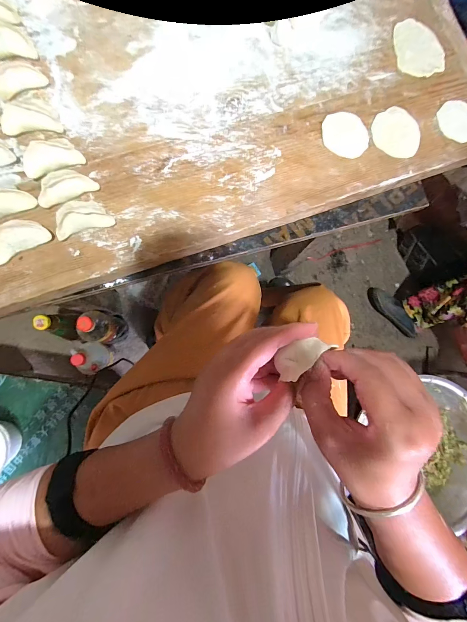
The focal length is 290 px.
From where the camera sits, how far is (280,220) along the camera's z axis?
0.401 metres

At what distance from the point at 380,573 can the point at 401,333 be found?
0.896 m

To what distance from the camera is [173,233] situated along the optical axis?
1.228ft

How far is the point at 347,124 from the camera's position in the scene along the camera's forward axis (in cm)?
42.5

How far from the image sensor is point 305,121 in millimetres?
422

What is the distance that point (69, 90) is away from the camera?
0.383m

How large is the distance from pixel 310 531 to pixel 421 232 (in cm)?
104.2

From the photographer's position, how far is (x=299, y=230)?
43.5 cm

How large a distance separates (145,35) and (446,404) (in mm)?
929

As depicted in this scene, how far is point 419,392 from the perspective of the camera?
0.645 ft

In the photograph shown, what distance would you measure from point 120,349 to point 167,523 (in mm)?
744

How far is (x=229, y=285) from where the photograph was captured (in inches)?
18.68

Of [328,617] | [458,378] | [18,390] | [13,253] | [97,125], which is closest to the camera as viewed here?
[328,617]

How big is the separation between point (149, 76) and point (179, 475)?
483 millimetres

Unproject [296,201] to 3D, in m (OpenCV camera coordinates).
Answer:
(0.086, -0.149, 0.401)

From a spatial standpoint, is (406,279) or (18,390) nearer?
(18,390)

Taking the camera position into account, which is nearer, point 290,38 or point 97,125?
point 97,125

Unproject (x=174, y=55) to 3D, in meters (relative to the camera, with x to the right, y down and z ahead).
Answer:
(-0.082, -0.357, 0.410)

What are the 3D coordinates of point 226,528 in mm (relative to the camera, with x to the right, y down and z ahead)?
(-6, 178, 240)

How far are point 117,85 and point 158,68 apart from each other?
0.062 m

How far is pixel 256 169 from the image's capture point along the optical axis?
402mm

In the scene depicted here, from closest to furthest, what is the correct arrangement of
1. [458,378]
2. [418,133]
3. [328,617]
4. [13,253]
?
[328,617] < [13,253] < [418,133] < [458,378]

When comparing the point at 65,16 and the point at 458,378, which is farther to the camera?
the point at 458,378
